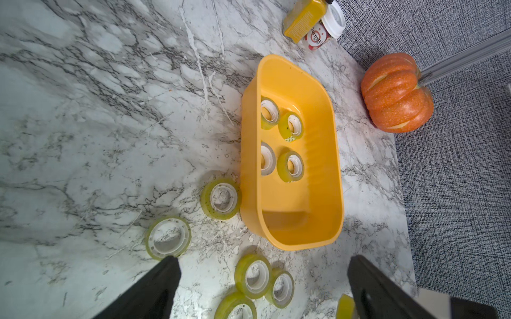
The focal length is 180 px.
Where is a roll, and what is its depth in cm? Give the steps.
Pixel: (221, 195)
Endpoints: (200, 198), (241, 198)
Apparent span = 241 - 200 = 41 px
Actual span: about 4.8 cm
Distance = focal length * actual span / apparent span = 180 * 4.8 / 41 = 21.1 cm
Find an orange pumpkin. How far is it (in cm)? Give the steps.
Pixel: (398, 101)
Endpoints: (378, 59), (412, 130)
Apparent span = sqrt((412 - 378)^2 + (130 - 59)^2) = 79 px
Actual span: about 20.3 cm
Distance = focal length * actual span / apparent span = 180 * 20.3 / 79 = 46.3 cm
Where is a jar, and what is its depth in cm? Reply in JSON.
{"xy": [329, 29], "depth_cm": 35.8}
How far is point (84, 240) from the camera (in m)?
0.150
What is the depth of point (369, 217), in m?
0.440
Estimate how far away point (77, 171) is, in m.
0.155
